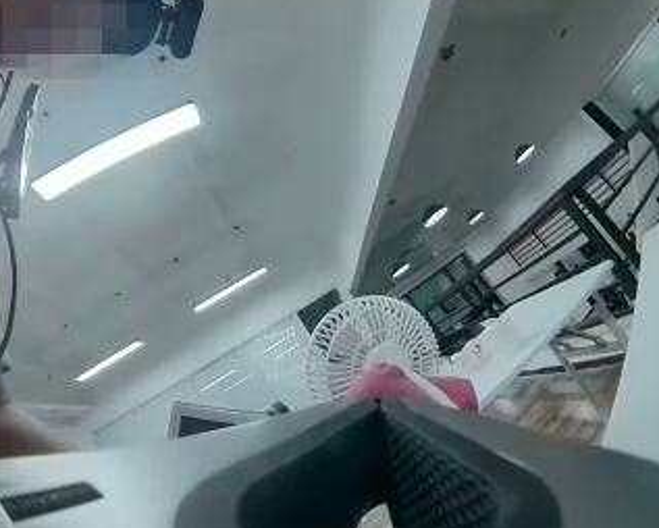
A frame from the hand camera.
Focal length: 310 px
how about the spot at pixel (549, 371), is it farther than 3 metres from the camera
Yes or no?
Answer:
no
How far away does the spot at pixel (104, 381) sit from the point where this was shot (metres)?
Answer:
I'd estimate 4.950 metres.
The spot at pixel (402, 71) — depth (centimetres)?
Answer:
About 172.7 centimetres from the camera.
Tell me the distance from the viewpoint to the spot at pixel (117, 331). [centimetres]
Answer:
Its depth is about 503.2 centimetres.
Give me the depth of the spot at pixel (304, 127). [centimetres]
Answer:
Estimated at 350.5 centimetres.
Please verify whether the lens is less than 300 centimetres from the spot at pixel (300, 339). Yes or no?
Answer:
no
